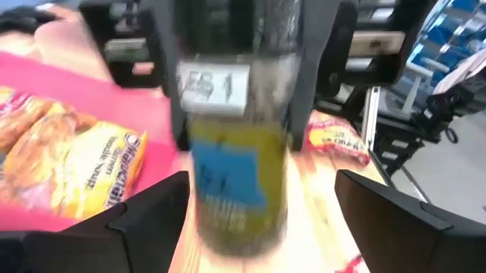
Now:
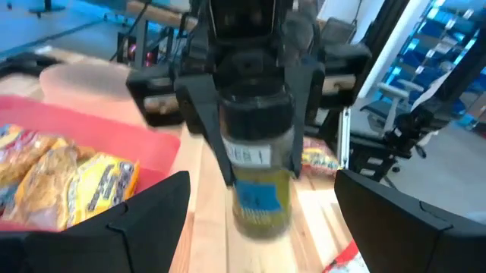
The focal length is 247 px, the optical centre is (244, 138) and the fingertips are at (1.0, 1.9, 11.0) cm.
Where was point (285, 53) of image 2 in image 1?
out of view
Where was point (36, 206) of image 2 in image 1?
[25, 181]
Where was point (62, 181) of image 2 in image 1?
[58, 153]
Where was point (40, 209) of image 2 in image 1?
[31, 184]
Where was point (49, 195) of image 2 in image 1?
[42, 168]
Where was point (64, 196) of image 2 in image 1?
[59, 170]
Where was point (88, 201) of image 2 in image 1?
[87, 177]
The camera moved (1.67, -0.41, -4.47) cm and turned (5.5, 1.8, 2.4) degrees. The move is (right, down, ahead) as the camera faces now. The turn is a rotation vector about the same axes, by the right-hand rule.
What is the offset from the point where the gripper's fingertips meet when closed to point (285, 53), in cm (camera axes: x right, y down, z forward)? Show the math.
In image 1: out of view, so can't triangulate
Estimated depth: about 20.1 cm
Right of the camera = (x - centre x) * depth / focal length = (285 - 244) * 20.1 / 247 = 3.3 cm
Down from the camera = (y - centre y) * depth / focal length = (53 - 138) * 20.1 / 247 = -6.9 cm
From the fingertips = (right, down, depth) - fingertips = (3.3, -6.9, 20.1) - (1.0, 1.9, 11.0) = (2.3, -8.8, 9.1) cm
Between the fingers? no
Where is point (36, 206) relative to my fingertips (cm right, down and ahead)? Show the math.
In image 1: (25, 181)
Lens distortion: small
Without the rotation = (25, 181) rotated by (-5.5, -1.8, -2.4) degrees = (8, 217)
Disparity in x = 8 - 36 = -28 px
Pixels from centre = 8 - 244 = -236 px
Depth = (focal length * move right - pixels from centre * move ahead) / disparity = (247 * 1.67 - (-236) * (-4.47)) / (-28) = (412.49 - 1054.92) / (-28) = -642.43 / (-28) = 22.9 cm
Right of the camera: about -19.6 cm
Down from the camera: about 6.4 cm
From the fingertips = (right, down, depth) - fingertips = (-19.6, 6.4, 22.9) - (1.0, 1.9, 11.0) = (-20.6, 4.5, 11.9) cm
Between the fingers? no
